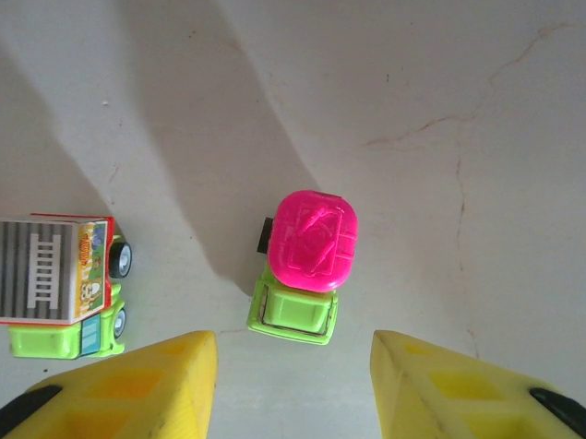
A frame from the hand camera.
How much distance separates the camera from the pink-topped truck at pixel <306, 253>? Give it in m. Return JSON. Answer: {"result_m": 0.102}
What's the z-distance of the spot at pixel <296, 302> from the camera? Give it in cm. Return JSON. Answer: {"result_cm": 10.6}
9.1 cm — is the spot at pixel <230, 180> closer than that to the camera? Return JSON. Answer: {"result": false}
